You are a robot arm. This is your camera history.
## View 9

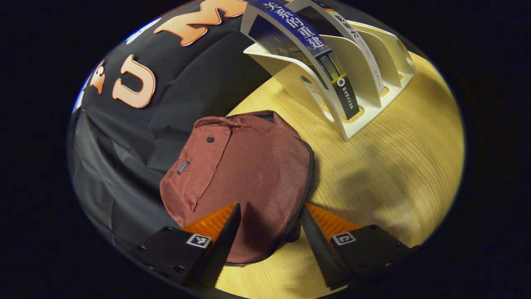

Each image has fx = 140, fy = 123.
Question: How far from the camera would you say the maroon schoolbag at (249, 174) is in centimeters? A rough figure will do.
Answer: approx. 19 centimeters

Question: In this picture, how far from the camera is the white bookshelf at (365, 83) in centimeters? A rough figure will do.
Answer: approx. 13 centimeters

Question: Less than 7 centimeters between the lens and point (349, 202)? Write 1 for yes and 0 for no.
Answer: 0

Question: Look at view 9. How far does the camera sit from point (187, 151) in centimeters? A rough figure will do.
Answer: approx. 36 centimeters

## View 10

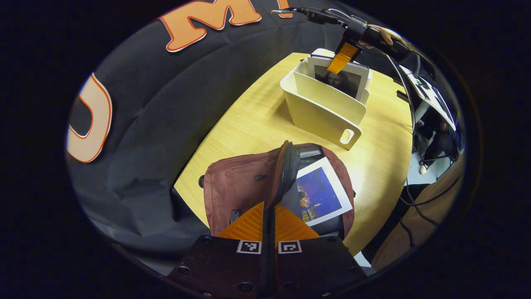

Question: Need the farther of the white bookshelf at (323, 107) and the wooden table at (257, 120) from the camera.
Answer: the wooden table

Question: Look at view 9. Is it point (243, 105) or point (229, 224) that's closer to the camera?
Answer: point (229, 224)

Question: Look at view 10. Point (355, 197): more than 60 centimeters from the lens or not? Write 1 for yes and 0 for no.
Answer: 0

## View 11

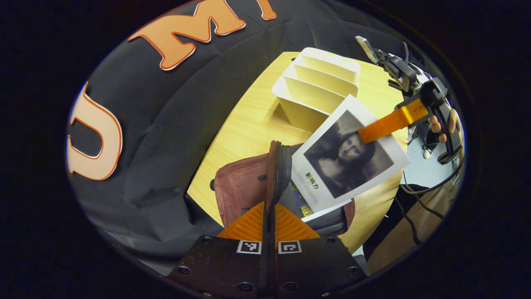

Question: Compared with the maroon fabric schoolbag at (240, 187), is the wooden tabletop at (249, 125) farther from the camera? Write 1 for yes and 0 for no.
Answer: 1

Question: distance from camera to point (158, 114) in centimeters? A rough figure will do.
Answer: approx. 26 centimeters

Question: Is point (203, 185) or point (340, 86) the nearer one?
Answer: point (340, 86)

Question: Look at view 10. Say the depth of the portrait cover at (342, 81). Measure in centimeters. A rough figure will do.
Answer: approx. 27 centimeters

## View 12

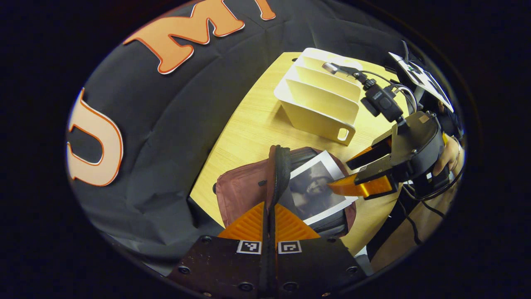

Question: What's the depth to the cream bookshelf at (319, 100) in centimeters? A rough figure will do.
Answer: approx. 36 centimeters

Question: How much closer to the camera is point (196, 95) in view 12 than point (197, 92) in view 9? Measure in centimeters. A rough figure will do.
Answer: 10 centimeters

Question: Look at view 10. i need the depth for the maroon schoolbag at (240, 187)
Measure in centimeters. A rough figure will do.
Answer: approx. 31 centimeters

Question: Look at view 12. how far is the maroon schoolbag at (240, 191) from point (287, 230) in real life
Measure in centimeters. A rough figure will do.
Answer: approx. 29 centimeters

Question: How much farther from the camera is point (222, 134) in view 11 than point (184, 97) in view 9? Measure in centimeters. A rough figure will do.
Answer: 14 centimeters

